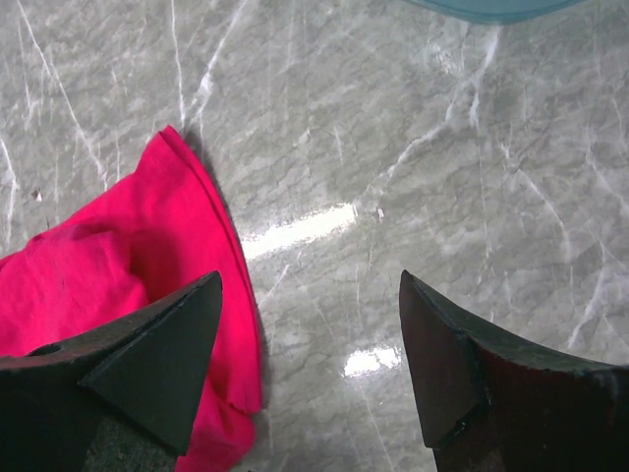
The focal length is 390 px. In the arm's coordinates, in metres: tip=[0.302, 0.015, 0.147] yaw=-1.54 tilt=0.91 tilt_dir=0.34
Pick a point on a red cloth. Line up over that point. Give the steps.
Red cloth: at (155, 231)
Spot straight below the gripper: (387, 254)
Gap right in the image ≈ -0.201 m
Gap up in the image ≈ 0.015 m
Image right, in the arm's axes = (cos(yaw), sin(yaw)) = (cos(-1.54), sin(-1.54)) = (0.031, -1.000)
Image up, in the arm's axes = (-sin(yaw), cos(yaw)) = (1.000, 0.031)
Move = gap right * image right + gap up * image up = -0.201 * (0.031, -1.000) + 0.015 * (1.000, 0.031) = (0.009, 0.201) m
New position = tip + move = (0.302, 0.015) + (0.009, 0.201) = (0.311, 0.216) m
Distance to move = sqrt(0.009^2 + 0.201^2) = 0.201 m
Lined up already (within 0.02 m)? 0.201 >= 0.02, so no
